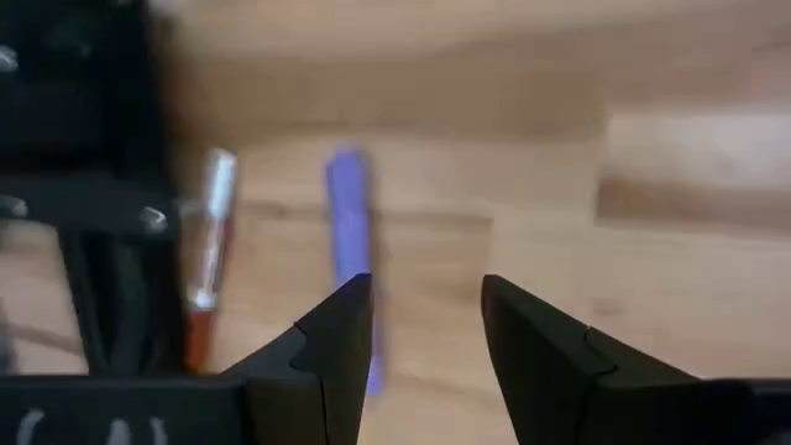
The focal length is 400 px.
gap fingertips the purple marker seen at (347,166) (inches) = 3
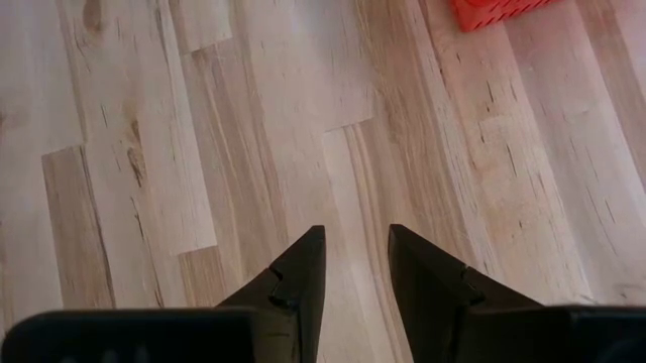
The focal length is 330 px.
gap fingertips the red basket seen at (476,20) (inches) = 6
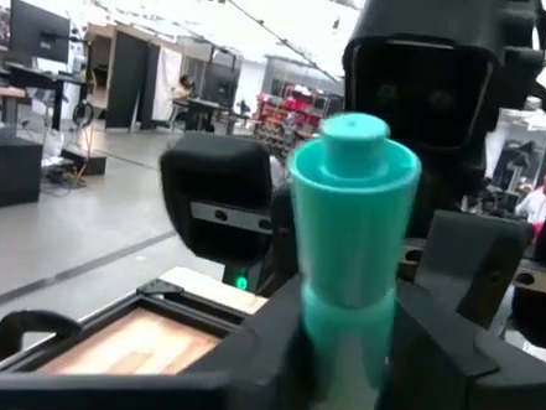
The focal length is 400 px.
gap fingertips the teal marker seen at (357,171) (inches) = 2
